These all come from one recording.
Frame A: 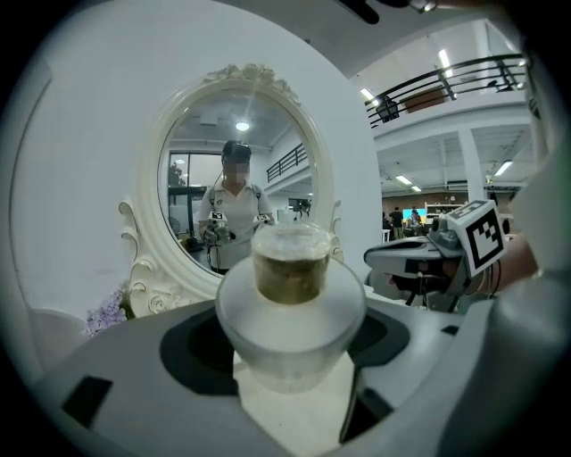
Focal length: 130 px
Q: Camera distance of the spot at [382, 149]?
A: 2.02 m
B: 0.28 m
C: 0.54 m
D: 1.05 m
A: A
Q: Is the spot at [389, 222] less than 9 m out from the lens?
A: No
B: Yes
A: B
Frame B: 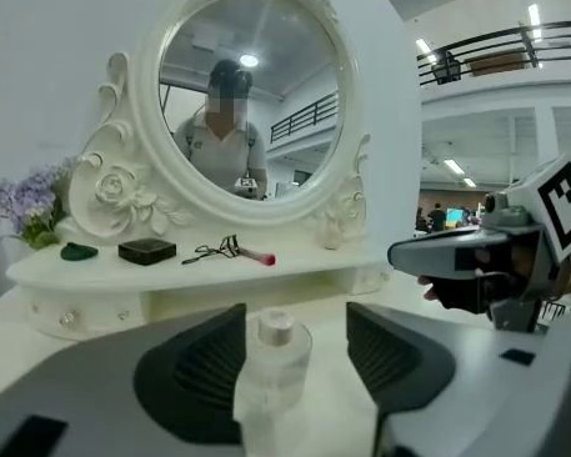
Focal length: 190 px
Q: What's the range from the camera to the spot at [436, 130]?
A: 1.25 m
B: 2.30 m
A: B
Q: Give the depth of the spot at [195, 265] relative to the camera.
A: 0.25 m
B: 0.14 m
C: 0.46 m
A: A
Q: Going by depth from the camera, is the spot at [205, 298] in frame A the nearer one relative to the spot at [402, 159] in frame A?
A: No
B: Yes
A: B
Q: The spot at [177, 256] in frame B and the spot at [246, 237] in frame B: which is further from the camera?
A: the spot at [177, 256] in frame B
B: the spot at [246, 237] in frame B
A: B
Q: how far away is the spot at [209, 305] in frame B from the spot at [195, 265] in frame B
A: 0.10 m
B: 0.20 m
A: A
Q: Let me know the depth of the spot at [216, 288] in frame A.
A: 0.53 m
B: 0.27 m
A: B
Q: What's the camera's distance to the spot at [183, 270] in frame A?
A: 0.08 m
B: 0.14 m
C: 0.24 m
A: C
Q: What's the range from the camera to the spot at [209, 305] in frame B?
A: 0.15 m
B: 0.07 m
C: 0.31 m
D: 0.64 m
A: C
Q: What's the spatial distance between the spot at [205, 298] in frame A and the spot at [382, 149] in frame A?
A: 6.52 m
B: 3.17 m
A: B
